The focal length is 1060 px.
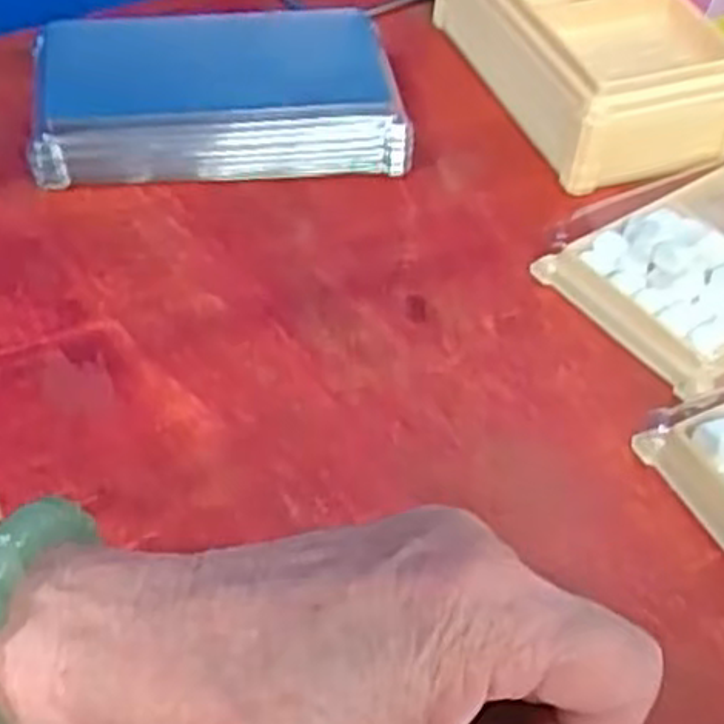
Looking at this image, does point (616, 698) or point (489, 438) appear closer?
point (616, 698)

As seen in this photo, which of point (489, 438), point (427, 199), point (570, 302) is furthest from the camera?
point (427, 199)

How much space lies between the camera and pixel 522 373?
34.8cm

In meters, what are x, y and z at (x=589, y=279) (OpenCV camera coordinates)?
(0.081, -0.029, 0.372)

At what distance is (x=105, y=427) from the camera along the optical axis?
0.317 m

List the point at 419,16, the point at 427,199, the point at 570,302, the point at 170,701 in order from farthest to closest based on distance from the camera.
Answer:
the point at 419,16 > the point at 427,199 > the point at 570,302 > the point at 170,701

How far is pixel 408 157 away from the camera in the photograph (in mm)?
417

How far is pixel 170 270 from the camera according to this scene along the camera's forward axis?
36.9 centimetres

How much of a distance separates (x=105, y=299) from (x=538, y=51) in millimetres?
220

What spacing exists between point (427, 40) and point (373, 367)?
0.223 metres

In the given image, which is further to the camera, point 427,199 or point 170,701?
point 427,199

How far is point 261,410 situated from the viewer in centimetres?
33.0

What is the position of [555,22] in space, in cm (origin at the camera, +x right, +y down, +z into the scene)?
(8.2, -14.4, 44.5)

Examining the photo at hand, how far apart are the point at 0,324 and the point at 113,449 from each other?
2.61 inches

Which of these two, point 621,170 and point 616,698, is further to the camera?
point 621,170

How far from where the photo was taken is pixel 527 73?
17.99 inches

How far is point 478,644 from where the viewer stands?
0.653 feet

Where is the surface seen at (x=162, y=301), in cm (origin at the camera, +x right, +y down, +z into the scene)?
(-6.7, -2.0, 35.8)

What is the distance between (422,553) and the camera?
8.20 inches

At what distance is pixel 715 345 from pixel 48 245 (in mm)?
232

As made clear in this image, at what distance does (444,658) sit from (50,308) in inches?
8.17

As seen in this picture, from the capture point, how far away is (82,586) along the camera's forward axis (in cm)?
21.1

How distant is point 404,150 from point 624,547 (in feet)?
0.606
